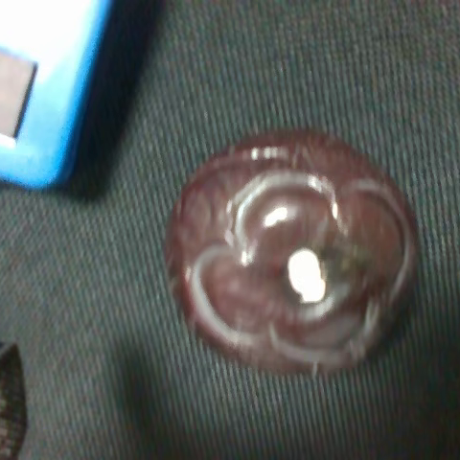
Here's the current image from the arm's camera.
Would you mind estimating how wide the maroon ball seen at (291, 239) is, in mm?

It's about 53 millimetres across.

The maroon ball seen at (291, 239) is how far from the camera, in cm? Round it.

About 12 centimetres from the camera.

